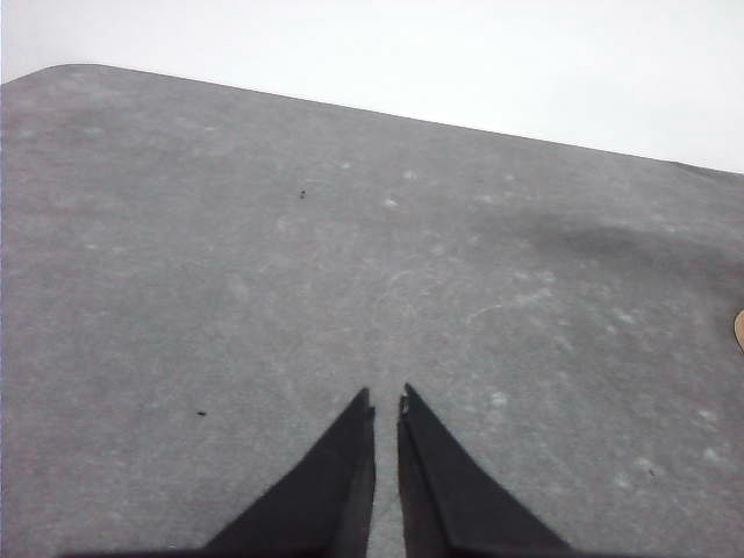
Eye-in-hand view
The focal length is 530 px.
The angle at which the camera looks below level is 33 degrees.
